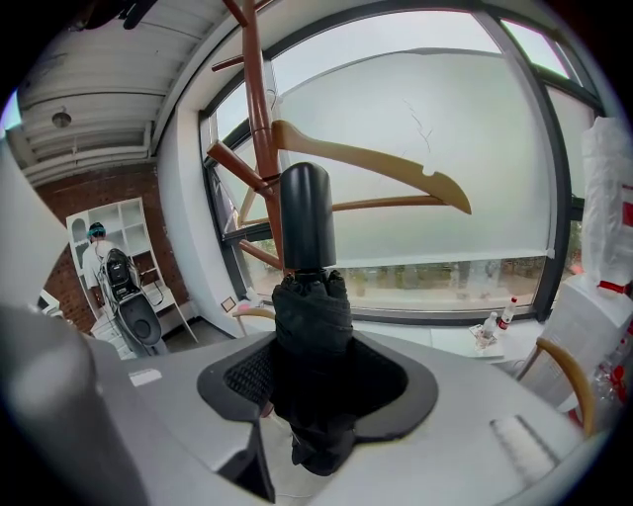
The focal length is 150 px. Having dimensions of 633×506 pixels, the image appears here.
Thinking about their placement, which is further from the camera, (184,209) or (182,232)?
(182,232)

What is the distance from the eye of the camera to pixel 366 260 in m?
0.879

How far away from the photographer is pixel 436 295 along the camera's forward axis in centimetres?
83.1

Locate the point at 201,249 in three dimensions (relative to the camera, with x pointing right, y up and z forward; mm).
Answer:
(-1085, 78, 1204)

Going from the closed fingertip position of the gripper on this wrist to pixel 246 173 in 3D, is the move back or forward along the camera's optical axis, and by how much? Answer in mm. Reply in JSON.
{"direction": "forward", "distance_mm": 40}

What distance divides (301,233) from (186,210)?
1.579 meters

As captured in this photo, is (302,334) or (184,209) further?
(184,209)

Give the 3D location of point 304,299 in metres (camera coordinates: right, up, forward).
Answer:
(-0.007, -0.024, 0.083)

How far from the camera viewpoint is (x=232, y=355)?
0.066 meters

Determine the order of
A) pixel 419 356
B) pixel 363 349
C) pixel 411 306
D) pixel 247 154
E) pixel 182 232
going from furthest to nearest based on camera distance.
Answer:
pixel 182 232
pixel 247 154
pixel 411 306
pixel 363 349
pixel 419 356

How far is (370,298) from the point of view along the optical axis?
1048 mm

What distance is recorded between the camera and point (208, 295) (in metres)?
1.351

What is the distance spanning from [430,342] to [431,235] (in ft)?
1.870

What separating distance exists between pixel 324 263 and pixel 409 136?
2.910ft

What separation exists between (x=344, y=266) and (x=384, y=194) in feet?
1.618

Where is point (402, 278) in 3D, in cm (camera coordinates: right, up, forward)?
(56.4, -13.5, 90.1)

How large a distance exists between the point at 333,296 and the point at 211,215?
165.7 cm

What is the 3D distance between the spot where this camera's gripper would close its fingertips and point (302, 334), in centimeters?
2.5

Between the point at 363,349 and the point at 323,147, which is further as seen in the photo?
the point at 323,147

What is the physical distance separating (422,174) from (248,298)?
5.418 feet

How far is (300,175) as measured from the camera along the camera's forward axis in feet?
0.283

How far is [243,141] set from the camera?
3.178ft

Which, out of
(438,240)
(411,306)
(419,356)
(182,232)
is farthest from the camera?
(182,232)

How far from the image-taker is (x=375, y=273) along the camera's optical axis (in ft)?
3.191

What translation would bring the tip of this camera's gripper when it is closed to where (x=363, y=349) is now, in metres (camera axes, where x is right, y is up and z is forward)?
(0.036, -0.003, -0.026)

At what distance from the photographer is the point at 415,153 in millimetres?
569

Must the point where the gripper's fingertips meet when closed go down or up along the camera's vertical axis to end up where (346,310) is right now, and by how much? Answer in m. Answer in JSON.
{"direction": "up", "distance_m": 0.020}
